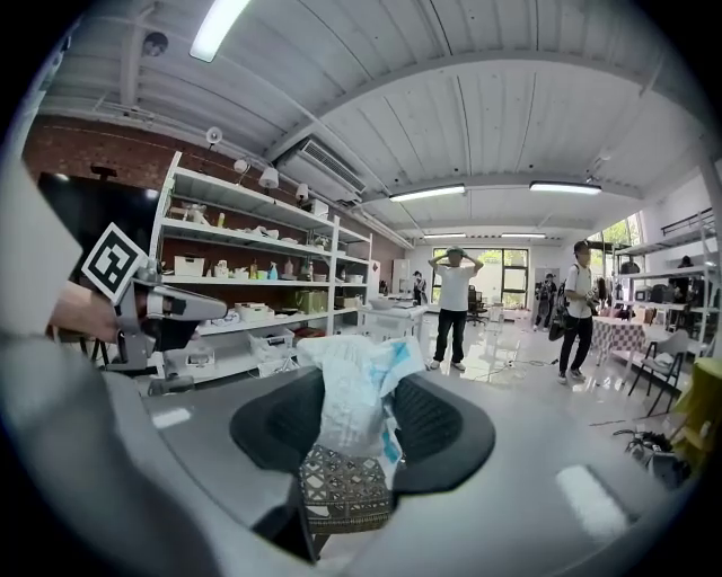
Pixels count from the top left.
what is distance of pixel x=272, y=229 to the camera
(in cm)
Its depth is about 216.1 cm.
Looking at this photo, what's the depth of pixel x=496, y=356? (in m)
Its depth is about 2.198 m.
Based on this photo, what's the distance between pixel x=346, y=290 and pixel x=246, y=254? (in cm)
197.4 cm or so.
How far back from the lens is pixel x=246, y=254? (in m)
The depth is 1.896 m.
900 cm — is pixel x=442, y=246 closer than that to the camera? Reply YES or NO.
YES
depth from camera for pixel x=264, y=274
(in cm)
Somewhere near 162.4 cm.
